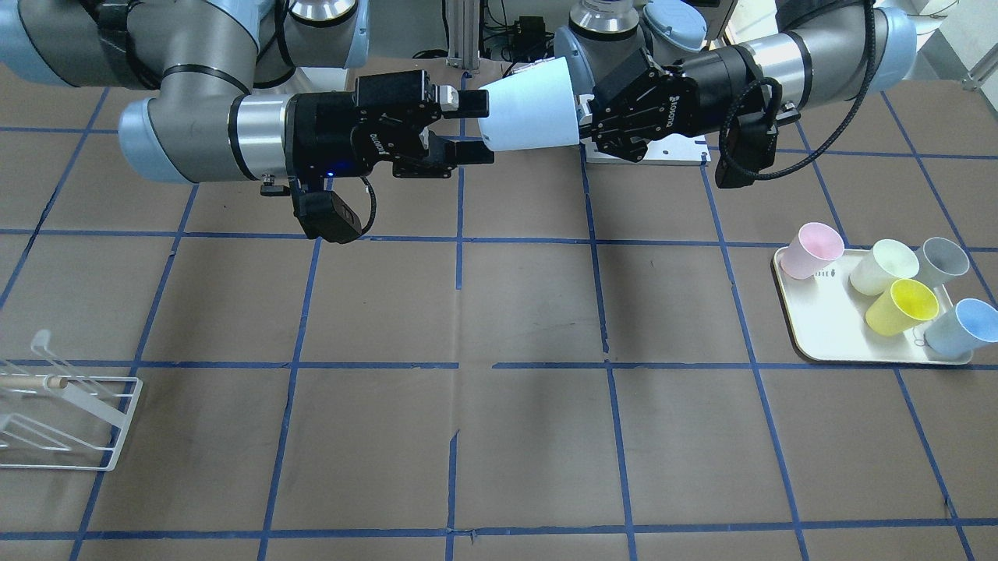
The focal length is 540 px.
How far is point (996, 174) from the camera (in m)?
1.10
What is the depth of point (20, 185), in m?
0.99
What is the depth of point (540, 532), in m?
0.74
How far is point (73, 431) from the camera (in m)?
0.77
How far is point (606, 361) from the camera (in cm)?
86.6
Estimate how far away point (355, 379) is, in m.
0.83
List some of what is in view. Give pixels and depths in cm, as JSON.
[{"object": "white wire cup rack", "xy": [56, 414], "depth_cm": 78.2}, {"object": "pink cup", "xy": [815, 245], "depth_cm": 94.3}, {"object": "cream white cup", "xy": [875, 269], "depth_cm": 89.6}, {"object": "cream plastic tray", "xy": [826, 314], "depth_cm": 92.6}, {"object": "yellow cup", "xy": [907, 303], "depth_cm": 89.2}, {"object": "grey cup", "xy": [939, 260], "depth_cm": 93.0}]
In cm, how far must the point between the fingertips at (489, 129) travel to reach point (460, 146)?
5.4
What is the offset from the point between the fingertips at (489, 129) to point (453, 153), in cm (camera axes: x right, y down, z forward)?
-3.6, 1.1, 4.5
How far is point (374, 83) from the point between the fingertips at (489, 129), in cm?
11.1
